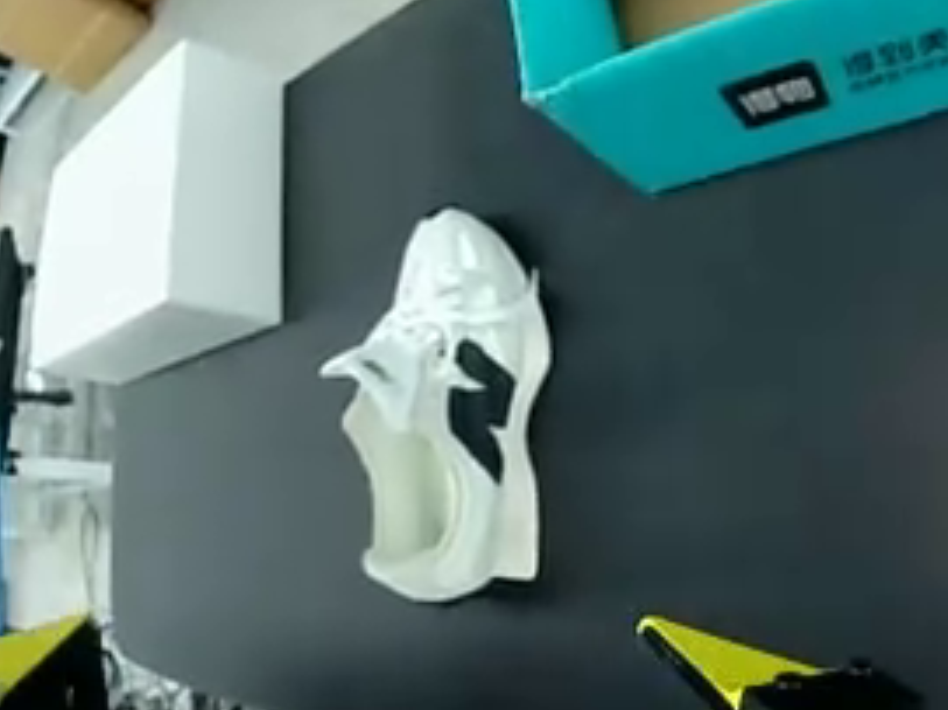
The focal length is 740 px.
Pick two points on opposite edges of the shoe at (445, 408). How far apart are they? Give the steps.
True span ≈ 27.1 cm
Opposite edges: (411, 233), (482, 590)
Span in the image = sqrt((482 - 411)^2 + (590 - 233)^2) = 364 px
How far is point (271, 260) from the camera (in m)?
0.769
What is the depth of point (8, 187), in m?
4.447
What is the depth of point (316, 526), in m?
0.686
